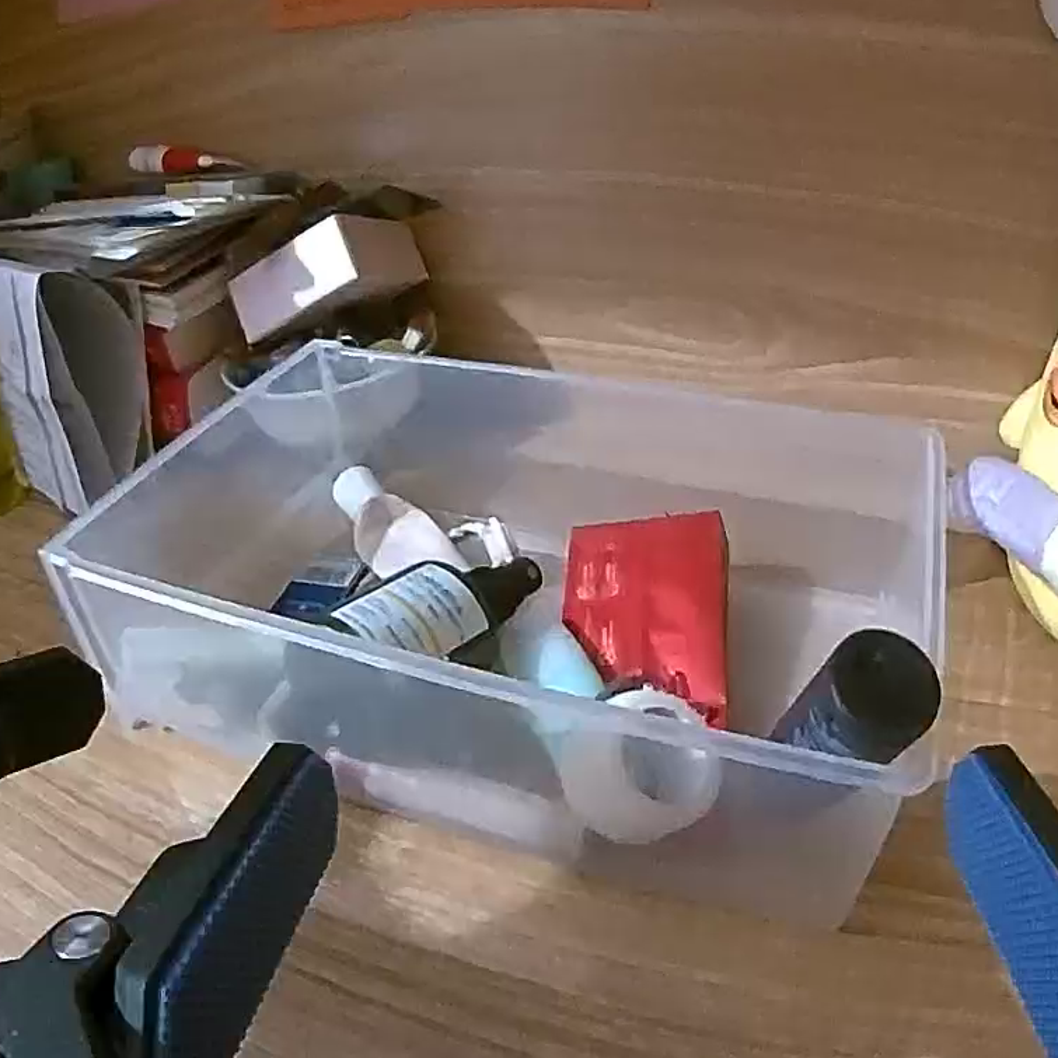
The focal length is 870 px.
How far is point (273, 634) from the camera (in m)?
0.205
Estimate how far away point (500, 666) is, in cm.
26.7
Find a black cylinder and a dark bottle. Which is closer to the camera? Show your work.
Black cylinder: pixel (863, 695), depth ≈ 16.9 cm
Dark bottle: pixel (429, 611), depth ≈ 24.2 cm
Depths: 16.9 < 24.2
Answer: black cylinder
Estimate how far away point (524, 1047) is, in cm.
18.7
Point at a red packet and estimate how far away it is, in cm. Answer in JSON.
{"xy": [646, 604], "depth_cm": 28.8}
